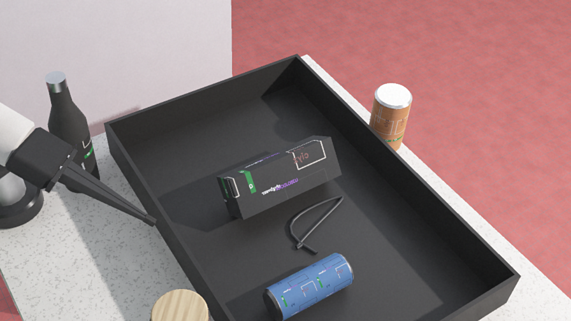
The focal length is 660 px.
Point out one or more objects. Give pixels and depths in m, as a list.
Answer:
- box (278, 176): 1.083 m
- can (390, 113): 1.152 m

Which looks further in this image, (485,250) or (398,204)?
(398,204)

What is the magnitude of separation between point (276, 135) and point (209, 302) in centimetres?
39.3

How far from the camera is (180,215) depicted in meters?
1.107

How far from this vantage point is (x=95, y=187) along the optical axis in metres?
0.790

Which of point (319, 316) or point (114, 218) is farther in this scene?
point (114, 218)

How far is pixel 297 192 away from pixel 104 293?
0.343 meters

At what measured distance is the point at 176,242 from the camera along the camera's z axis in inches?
39.43

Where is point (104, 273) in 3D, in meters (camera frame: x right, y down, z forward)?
(-0.281, 0.175, 1.026)

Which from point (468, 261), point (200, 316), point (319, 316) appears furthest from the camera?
point (468, 261)

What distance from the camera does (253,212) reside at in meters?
1.067

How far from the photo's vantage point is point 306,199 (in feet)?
3.753

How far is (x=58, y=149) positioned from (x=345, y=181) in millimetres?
540

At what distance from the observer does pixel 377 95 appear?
1160mm

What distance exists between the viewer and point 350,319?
38.93 inches

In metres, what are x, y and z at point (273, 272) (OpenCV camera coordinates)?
(-0.018, 0.175, 1.039)

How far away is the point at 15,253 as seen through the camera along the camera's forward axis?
104.3cm

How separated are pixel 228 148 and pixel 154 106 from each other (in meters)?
0.153
